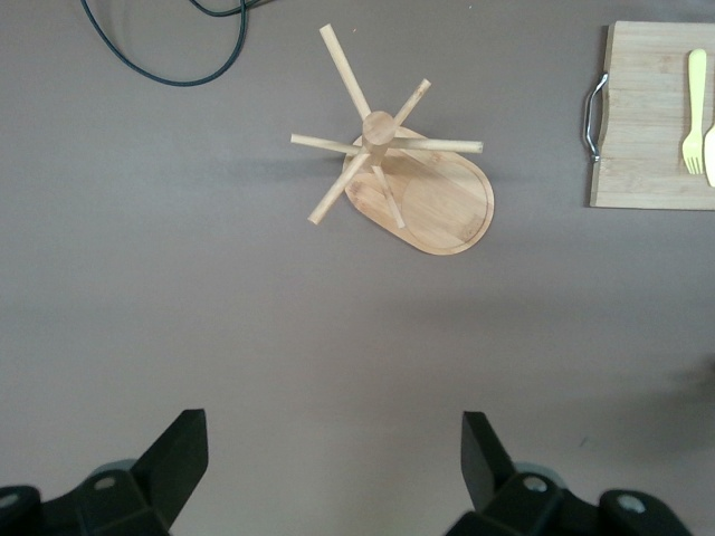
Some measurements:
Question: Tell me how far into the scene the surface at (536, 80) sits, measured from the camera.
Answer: ~58.3 cm

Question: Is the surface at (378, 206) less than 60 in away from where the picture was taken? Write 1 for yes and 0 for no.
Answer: 1

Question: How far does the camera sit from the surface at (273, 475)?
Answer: ~66.5 cm

